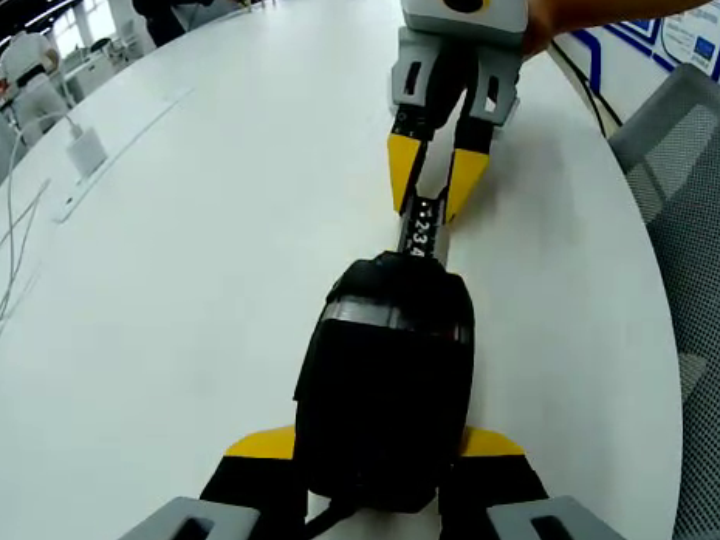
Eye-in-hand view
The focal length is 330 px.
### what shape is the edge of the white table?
it's curved and rounded.

### Please report the distance between the lens and pixel (378, 240).
Roughly 20.8cm.

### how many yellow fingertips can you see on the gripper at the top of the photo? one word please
two

### Need depth of the tape measure at pixel (386, 382) from the camera.
Roughly 7.4cm.

### Which object lies further away from the lens, pixel (497, 194) or pixel (233, 157)?
Pixel (233, 157).

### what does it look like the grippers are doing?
one gripper is holding a tape measure while the other pulls out its tape.

